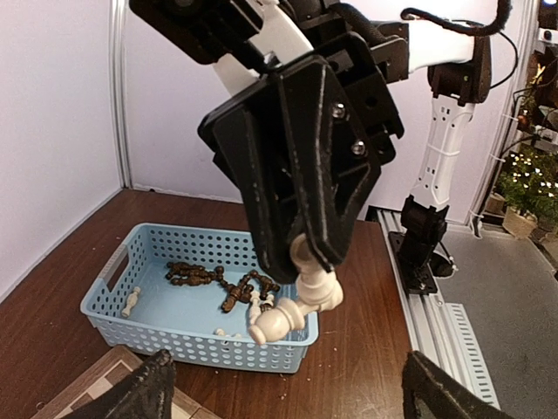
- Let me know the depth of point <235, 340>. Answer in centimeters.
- Looks like 29 centimeters.
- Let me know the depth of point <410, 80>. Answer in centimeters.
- Looks like 60 centimeters.
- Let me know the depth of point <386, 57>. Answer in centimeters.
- Looks like 20 centimeters.
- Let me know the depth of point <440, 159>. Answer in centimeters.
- Looks like 43 centimeters.
